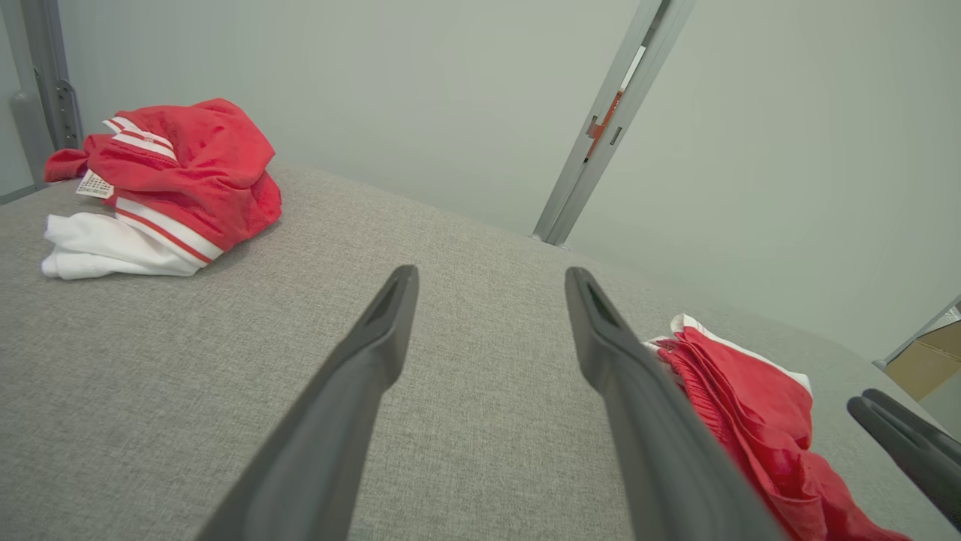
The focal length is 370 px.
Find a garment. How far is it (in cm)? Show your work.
Pixel: (182, 158)
Edges: (95, 231), (257, 129)
Apparent size = sqrt((257 - 95)^2 + (231 - 129)^2) = 191 px
Actual size: about 14.7 cm
Distance from the camera = focal length * actual size / apparent size = 370 * 14.7 / 191 = 28.5 cm
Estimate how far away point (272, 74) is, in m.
0.652
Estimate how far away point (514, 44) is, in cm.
60.9
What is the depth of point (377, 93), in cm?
66.1
